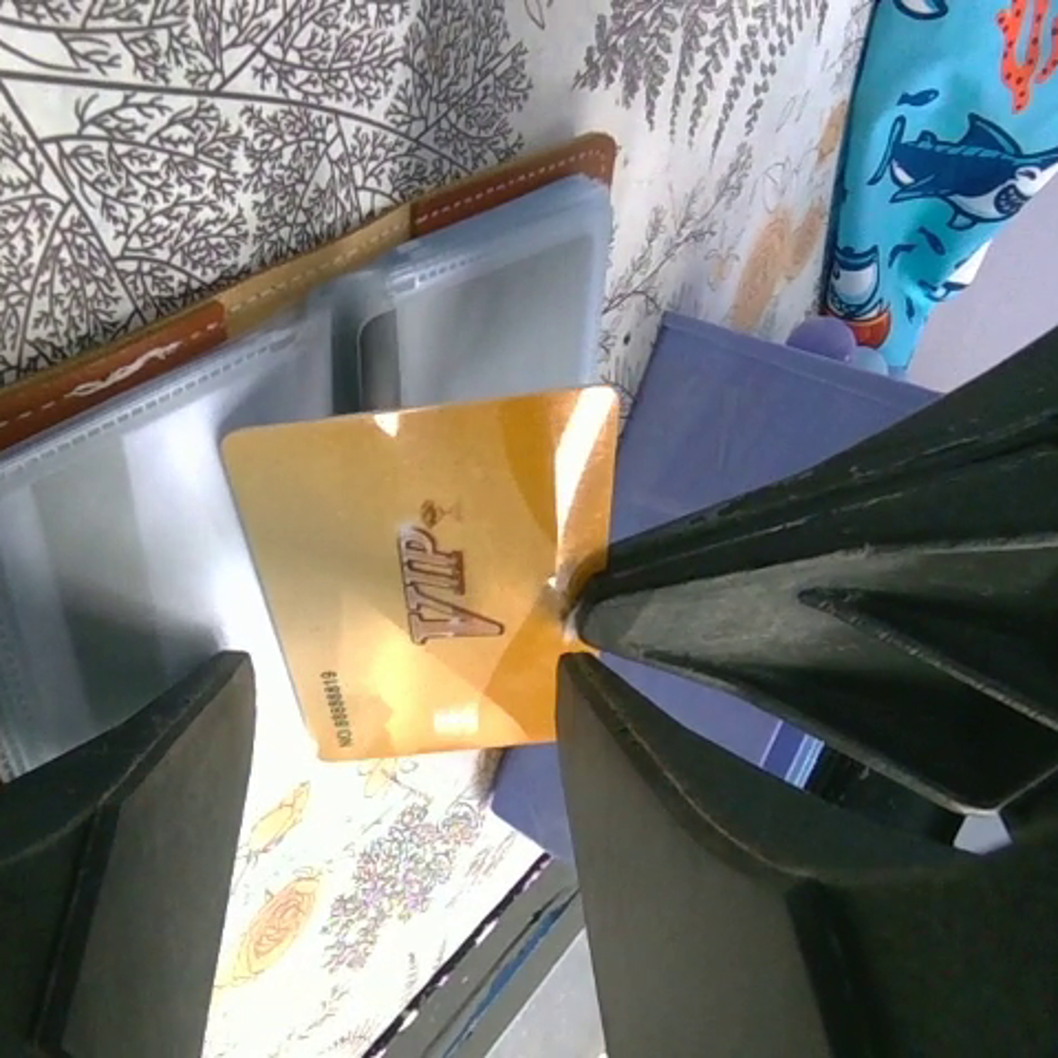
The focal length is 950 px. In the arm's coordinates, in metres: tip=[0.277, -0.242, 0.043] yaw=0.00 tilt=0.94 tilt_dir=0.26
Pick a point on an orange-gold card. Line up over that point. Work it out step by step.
Orange-gold card: pixel (426, 512)
Spot straight below the gripper: (361, 633)
Gap right in the picture ≈ 0.007 m
Gap up in the picture ≈ 0.024 m
Picture right, in the arm's axes = (cos(yaw), sin(yaw)) = (cos(0.00), sin(0.00)) = (1.000, 0.000)
Picture up, in the arm's axes = (-sin(yaw), cos(yaw)) = (0.000, 1.000)
Move = gap right × picture right + gap up × picture up = 0.007 × (1.000, 0.000) + 0.024 × (0.000, 1.000) = (0.007, 0.024) m
New position = tip + move = (0.277, -0.242) + (0.007, 0.024) = (0.284, -0.218) m
Distance to move = √(0.007² + 0.024²) = 0.025 m
Lined up already (within 0.02 m)? 0.025 ≥ 0.02, so no
